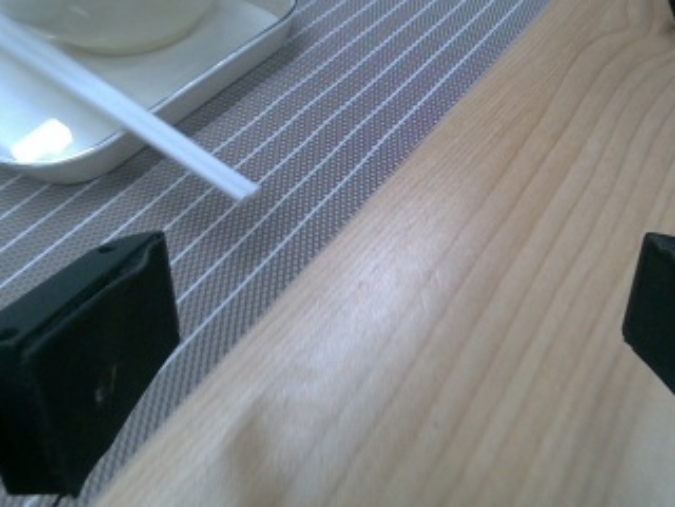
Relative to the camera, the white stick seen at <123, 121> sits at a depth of 16.9 cm.
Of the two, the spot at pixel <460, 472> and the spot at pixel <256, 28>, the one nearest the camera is the spot at pixel <460, 472>.
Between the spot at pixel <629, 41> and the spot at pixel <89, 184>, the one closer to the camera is the spot at pixel <89, 184>.
